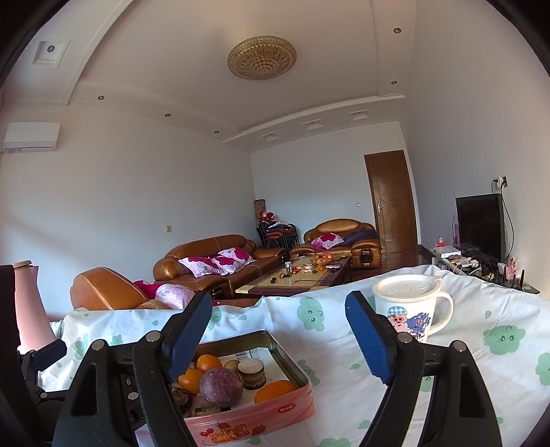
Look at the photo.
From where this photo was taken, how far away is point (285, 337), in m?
0.308 meters.
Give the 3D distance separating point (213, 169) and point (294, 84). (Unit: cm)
215.0 centimeters.
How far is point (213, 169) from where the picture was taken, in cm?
374.9 centimeters.
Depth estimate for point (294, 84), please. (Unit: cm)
246.4 centimeters.
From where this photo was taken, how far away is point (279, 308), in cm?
34.8 centimeters.
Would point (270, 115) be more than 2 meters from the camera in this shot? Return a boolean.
True
